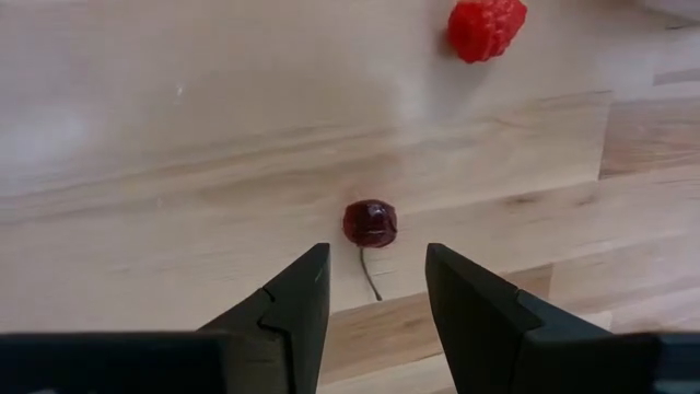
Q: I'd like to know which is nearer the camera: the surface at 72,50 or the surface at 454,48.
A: the surface at 72,50
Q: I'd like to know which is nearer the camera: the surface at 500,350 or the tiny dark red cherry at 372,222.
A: the surface at 500,350
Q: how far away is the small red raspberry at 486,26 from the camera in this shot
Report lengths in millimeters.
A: 119 mm
